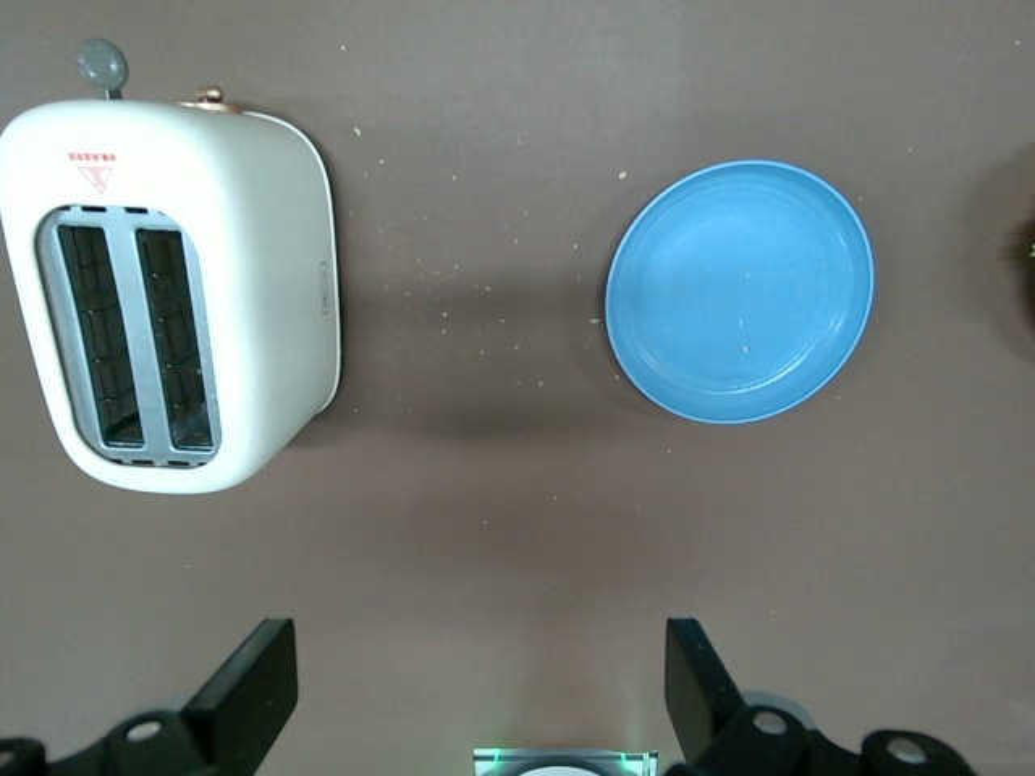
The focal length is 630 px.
Input: Do you know how wide the blue plate at (741, 275) is, in m? Format: JSON
Output: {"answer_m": 0.198}
Input: How far from the camera would you say the blue plate at (741, 275) is, in m? Format: JSON
Output: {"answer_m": 0.479}
